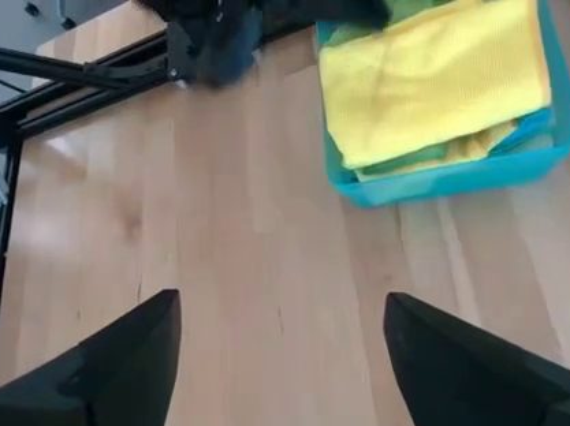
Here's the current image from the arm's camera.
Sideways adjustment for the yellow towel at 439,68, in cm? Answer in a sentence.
For the fingers to line up with the yellow towel at 439,68, the hand should shift 14.7 centimeters to the right.
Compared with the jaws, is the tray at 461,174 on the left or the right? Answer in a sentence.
Aligning the TCP with the tray at 461,174 requires a shift to the right.
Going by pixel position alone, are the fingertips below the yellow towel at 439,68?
Yes.
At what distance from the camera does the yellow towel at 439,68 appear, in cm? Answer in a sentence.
The camera sees the yellow towel at 439,68 at a depth of 34.3 centimeters.
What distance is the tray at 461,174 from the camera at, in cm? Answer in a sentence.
The tray at 461,174 is at a depth of 36.2 centimeters.
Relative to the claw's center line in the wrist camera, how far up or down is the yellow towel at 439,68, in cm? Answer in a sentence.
Viewed through the wrist-mounted camera, the yellow towel at 439,68 is displaced vertically from the gripper's boresight by 6.4 centimeters up.
